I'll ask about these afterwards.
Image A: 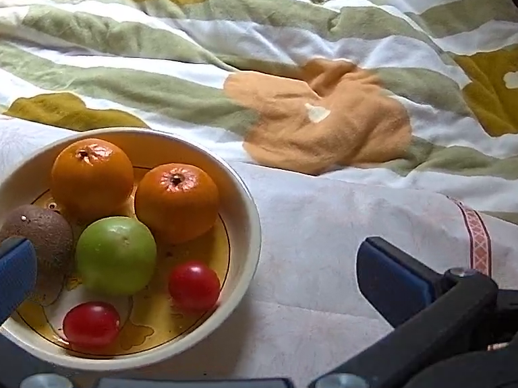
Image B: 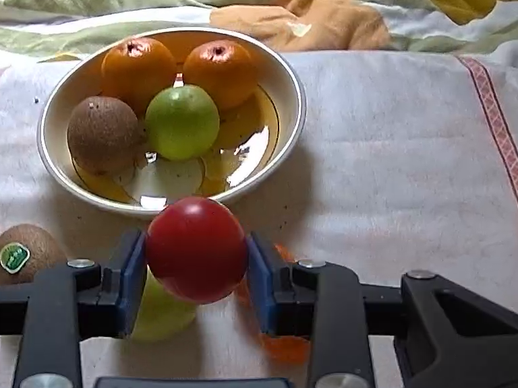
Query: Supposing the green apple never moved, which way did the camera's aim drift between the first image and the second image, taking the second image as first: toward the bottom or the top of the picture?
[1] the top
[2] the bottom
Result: 1
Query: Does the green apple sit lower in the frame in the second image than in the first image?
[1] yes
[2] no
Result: 2
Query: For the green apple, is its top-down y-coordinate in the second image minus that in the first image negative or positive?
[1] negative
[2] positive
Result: 1
